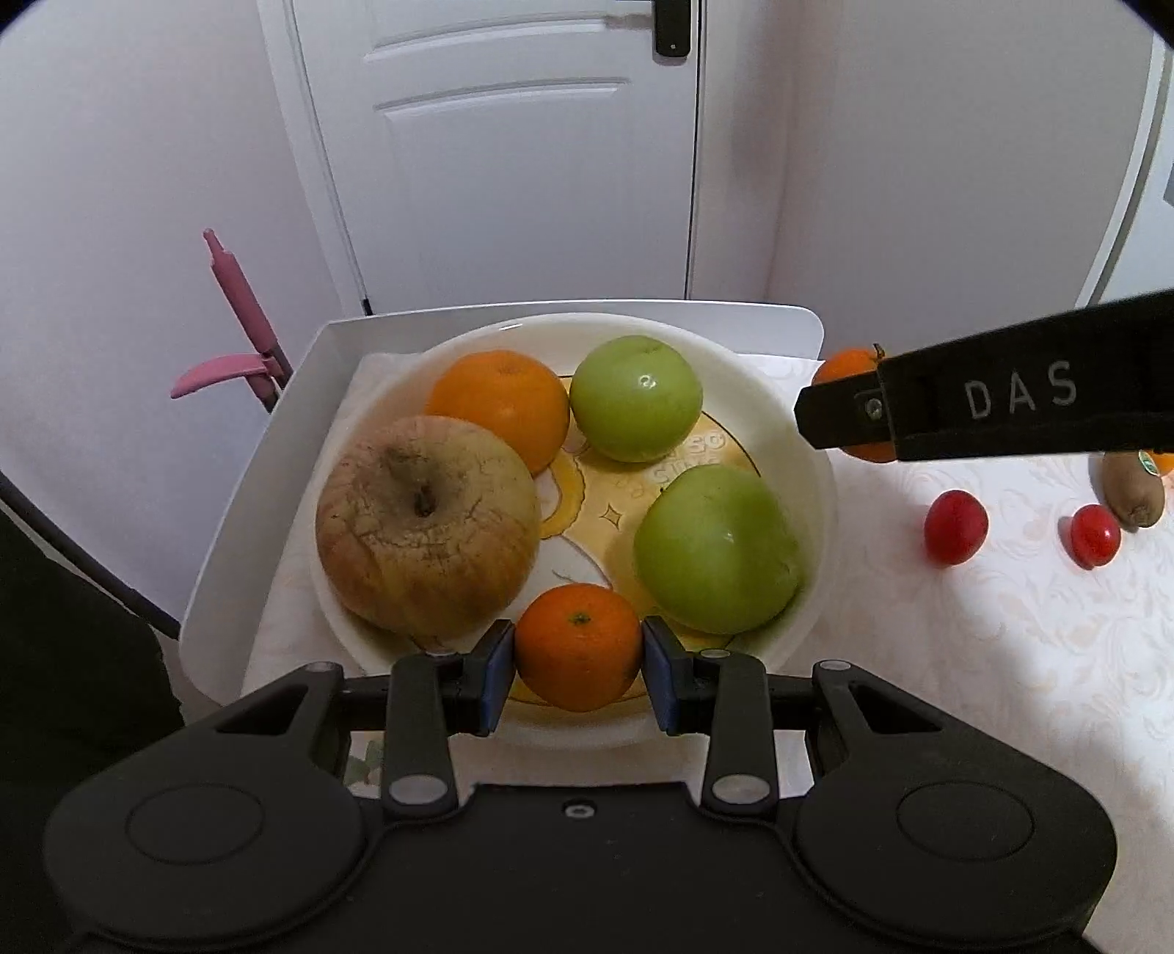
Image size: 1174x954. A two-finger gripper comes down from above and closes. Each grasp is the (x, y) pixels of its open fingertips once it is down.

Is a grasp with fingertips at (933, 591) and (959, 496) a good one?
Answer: Yes

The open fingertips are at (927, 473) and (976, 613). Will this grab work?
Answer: Yes

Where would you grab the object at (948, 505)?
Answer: [[906, 502], [985, 578]]

